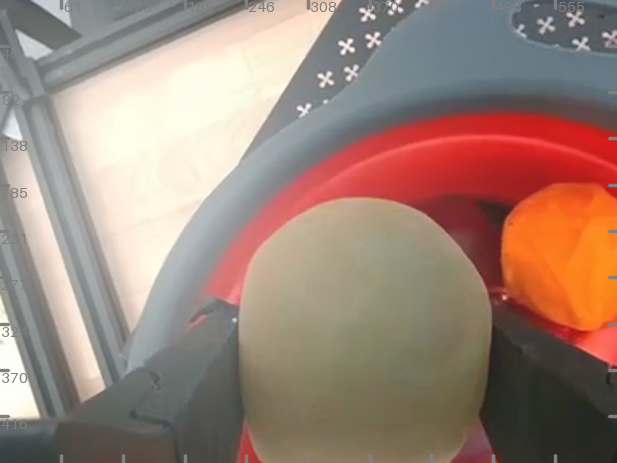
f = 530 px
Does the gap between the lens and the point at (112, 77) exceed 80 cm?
no
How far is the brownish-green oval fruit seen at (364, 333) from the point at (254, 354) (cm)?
1.8 cm
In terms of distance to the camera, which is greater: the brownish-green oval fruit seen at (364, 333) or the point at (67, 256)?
the point at (67, 256)
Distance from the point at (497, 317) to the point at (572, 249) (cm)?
6.0 cm
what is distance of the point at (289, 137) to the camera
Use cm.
13.8 cm
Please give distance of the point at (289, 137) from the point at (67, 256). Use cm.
28.2 cm
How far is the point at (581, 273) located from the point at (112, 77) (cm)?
34.3 cm
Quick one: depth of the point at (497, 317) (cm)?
9.5 cm
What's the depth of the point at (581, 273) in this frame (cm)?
14.0 cm
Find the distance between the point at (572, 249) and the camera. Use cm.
14.1 cm
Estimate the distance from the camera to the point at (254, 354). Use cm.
8.2 cm
